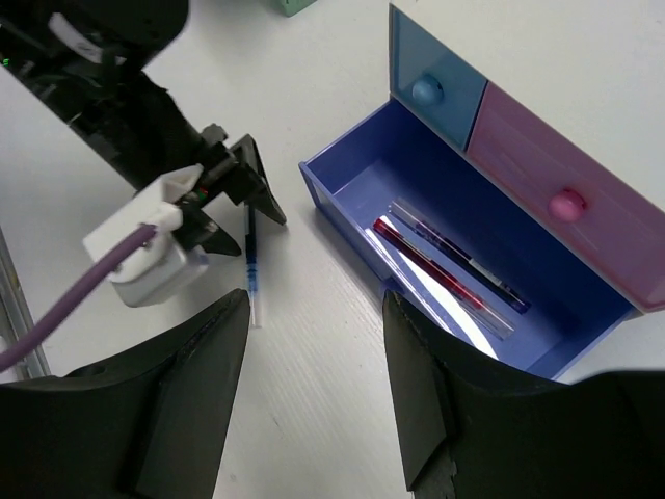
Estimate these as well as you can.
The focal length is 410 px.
1. Suppose I mirror this picture across its horizontal axis. Would the dark pen at x=463, y=259 then appear on the left or right?
right
2. If the gripper is at the image centre, which way, left or right, must it move in the image to reach the shut pink drawer at x=552, y=198?
right
3. Suppose a half-photo thumbnail must exclude the part of the shut light blue drawer at x=435, y=94. Which half, right or left, should it show?
left
4. To find the dark pen at x=463, y=259 in a copy of this photo flipped top-to-bottom, should you look on the right or left?
right
